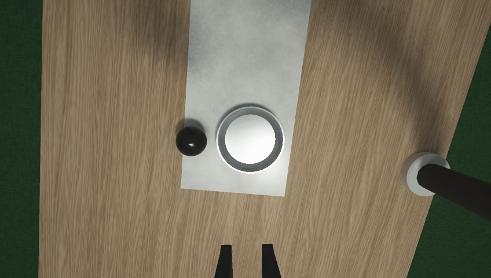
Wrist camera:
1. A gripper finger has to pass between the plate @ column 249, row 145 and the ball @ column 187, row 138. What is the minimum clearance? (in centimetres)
2 centimetres
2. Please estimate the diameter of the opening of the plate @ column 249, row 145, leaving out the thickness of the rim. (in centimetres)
12 centimetres
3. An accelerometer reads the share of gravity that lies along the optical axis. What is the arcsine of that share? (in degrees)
79°
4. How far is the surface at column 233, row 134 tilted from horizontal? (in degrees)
0°
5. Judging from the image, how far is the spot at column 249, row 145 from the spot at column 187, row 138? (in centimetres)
12 centimetres
